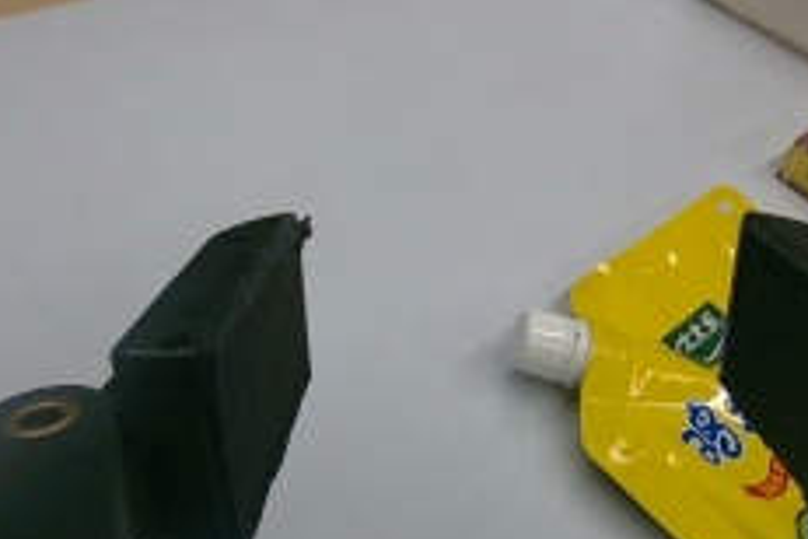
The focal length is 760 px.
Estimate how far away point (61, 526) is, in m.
0.058
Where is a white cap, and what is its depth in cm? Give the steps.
Position in the image: (550, 337)
Edges: (516, 334), (585, 357)
Apparent span = sqrt((585 - 516)**2 + (357 - 334)**2) = 73 px
Physical span ~ 2.3 cm
Depth = focal length * physical span / apparent span = 760 * 2.3 / 73 = 23.9 cm
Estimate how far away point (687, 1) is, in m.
0.466
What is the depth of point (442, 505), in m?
0.215
